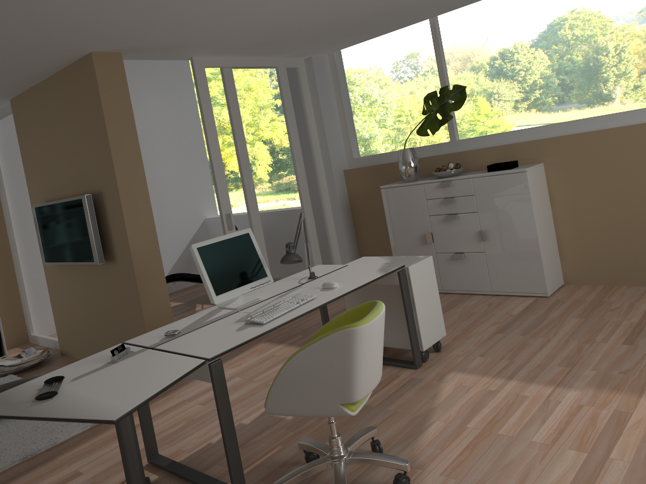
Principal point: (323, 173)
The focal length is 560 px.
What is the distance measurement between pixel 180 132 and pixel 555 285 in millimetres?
5579

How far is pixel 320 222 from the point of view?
6.23 meters

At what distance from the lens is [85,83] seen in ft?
14.6

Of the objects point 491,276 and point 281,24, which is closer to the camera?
point 281,24

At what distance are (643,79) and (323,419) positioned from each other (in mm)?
3504

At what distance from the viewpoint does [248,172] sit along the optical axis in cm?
549

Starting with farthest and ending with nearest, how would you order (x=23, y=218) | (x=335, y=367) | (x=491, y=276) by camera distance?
(x=23, y=218)
(x=491, y=276)
(x=335, y=367)

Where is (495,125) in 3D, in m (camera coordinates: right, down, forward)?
(1.62, -0.45, 5.22)

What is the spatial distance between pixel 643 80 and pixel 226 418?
3.94m

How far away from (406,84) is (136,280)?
327 centimetres

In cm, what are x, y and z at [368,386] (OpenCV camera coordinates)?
(19, 89, 232)

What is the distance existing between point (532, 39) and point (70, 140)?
4.11 meters

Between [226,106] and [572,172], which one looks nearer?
[572,172]

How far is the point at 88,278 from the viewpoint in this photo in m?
4.96

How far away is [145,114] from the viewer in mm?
7818

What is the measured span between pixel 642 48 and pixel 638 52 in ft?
0.14

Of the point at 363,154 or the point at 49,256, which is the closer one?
the point at 49,256

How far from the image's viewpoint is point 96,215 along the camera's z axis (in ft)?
15.3

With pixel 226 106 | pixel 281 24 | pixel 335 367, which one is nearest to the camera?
pixel 335 367

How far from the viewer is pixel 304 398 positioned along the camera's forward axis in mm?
2357

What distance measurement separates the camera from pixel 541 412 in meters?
2.86

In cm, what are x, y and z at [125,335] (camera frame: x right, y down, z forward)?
(-165, 136, 464)

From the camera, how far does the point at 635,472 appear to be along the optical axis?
7.43ft
